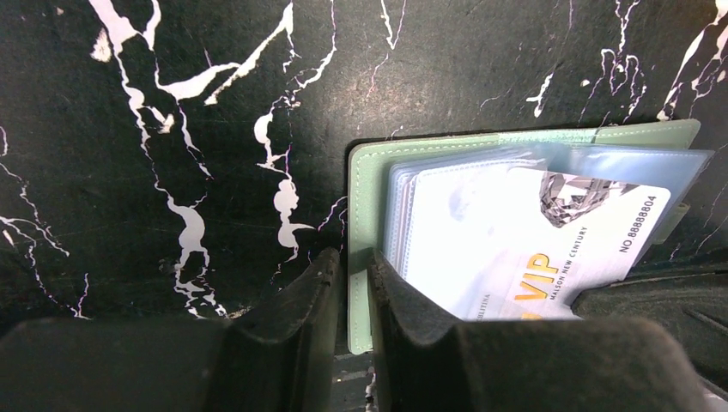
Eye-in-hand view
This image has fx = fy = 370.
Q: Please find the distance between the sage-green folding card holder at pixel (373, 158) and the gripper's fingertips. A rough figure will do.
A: 0.04 m
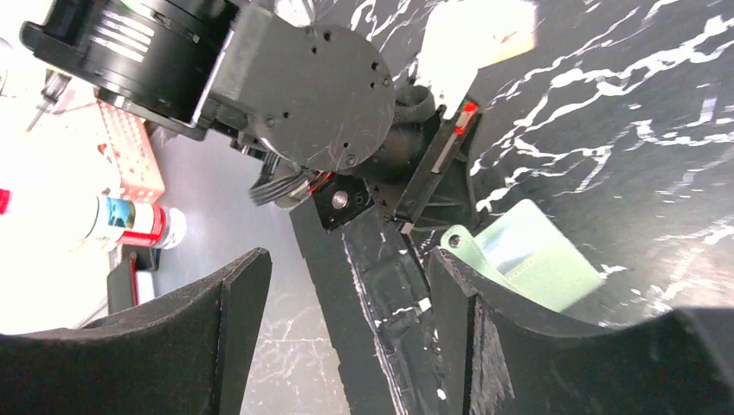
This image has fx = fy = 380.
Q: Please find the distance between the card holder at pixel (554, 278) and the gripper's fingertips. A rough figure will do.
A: 0.19 m
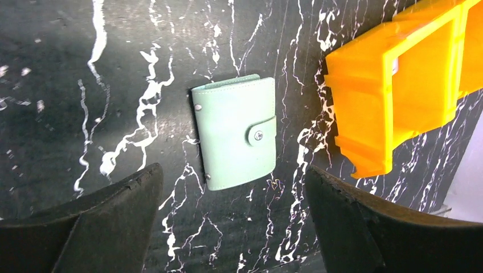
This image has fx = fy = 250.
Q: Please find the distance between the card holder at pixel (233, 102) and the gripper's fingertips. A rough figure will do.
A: 0.09 m
